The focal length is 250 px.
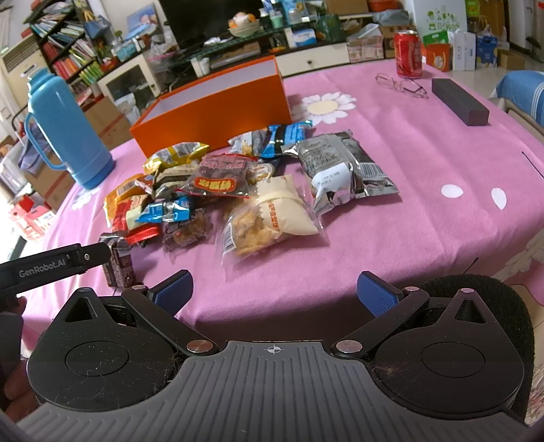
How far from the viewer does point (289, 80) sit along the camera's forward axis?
2.014 feet

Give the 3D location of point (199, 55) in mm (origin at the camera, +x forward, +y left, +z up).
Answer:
(1464, 548, 1094)

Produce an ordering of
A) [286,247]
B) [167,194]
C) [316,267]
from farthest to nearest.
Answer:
[167,194]
[286,247]
[316,267]

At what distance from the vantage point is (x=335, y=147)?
27.6cm

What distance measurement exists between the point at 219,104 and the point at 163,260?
0.25m

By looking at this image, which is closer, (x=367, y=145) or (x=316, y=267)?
(x=316, y=267)

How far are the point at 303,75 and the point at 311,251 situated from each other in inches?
21.70

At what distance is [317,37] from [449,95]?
1.42 meters

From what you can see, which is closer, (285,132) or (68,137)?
(285,132)

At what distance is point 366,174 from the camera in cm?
25.3

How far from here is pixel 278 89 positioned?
36.6 centimetres

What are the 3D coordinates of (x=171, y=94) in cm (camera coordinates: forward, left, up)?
(50.4, 24.6, 27.3)

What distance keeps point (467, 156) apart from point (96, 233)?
2.035ft

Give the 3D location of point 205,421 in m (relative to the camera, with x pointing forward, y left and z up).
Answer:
(0.036, 0.014, -0.041)

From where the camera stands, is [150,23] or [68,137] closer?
[68,137]

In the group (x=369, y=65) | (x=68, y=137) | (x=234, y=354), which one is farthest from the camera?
(x=369, y=65)

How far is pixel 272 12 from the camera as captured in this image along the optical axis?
132.8 cm

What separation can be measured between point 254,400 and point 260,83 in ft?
1.30

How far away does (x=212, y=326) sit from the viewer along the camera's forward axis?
8.85 inches

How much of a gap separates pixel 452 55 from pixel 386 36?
557 mm

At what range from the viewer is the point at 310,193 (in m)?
0.30

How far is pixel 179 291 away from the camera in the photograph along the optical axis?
0.11 meters

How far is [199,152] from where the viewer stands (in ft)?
1.26
